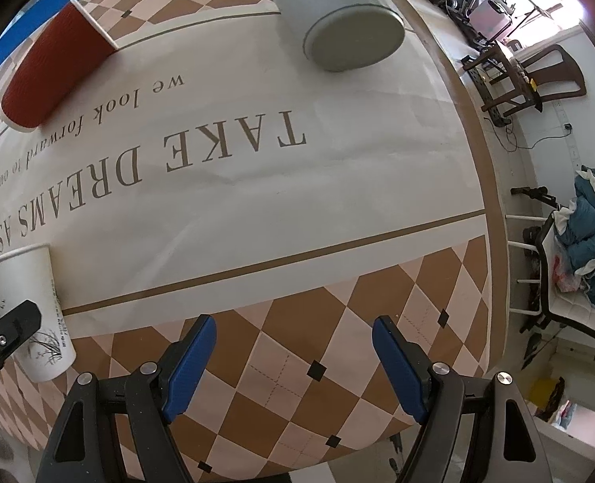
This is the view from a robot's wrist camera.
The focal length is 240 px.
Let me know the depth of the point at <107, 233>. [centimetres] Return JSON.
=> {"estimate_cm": 13}
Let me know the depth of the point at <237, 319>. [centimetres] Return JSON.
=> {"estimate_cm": 15}
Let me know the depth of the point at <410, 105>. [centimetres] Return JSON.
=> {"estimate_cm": 17}
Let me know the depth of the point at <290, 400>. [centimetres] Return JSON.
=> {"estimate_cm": 15}
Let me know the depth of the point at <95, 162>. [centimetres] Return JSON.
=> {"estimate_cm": 13}
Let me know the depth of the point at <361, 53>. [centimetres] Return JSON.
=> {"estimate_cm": 14}
